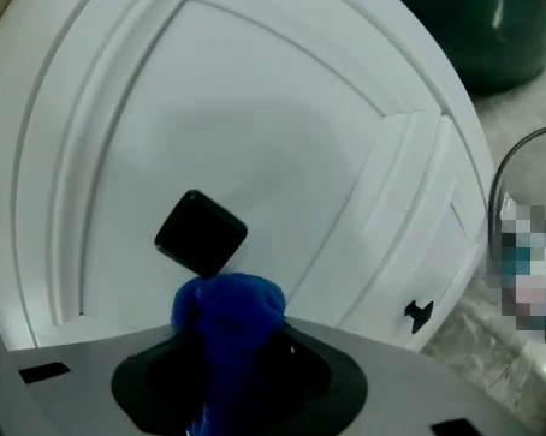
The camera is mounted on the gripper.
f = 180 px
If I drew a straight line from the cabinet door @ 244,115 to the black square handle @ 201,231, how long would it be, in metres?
It comes to 0.054 metres.
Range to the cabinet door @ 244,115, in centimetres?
Estimated at 7.6 centimetres.
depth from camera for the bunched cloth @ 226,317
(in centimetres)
Roughly 8.0 centimetres.
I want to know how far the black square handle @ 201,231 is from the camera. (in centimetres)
It's about 6.7 centimetres away.
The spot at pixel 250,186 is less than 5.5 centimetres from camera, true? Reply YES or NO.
NO
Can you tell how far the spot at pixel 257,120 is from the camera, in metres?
0.078 metres from the camera.
